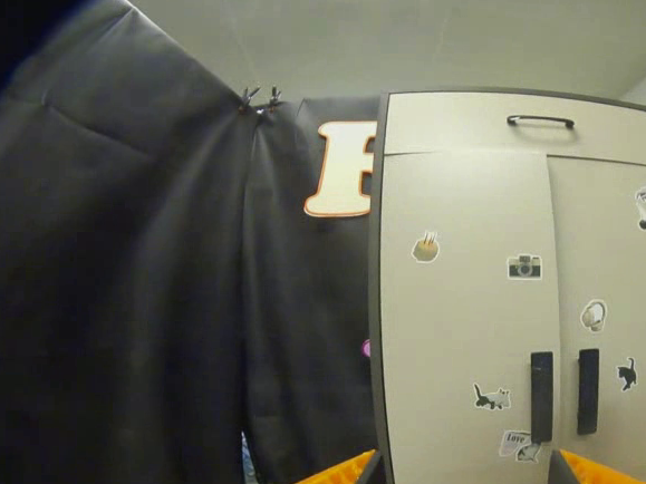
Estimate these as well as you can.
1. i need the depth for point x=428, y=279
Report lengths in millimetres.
Looks like 446 millimetres.
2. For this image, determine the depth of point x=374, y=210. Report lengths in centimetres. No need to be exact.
I'd estimate 53 centimetres.
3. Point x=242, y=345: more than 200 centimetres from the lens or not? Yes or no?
No
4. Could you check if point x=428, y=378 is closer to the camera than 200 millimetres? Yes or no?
No
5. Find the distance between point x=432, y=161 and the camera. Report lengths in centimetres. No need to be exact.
Somewhere near 50 centimetres.
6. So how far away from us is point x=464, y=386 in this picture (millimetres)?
Point x=464, y=386 sits about 389 millimetres away.
